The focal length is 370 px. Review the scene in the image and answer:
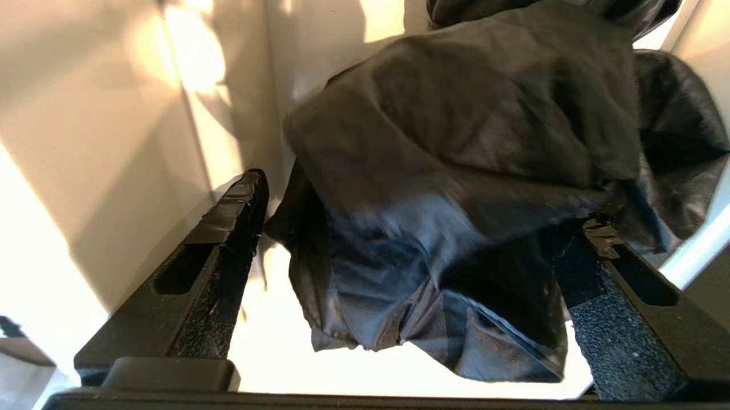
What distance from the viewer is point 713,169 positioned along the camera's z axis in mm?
126

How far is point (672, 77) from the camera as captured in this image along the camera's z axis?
0.132 metres

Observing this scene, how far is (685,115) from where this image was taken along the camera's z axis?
13.2cm

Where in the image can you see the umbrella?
[457, 170]

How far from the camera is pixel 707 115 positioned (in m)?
0.129
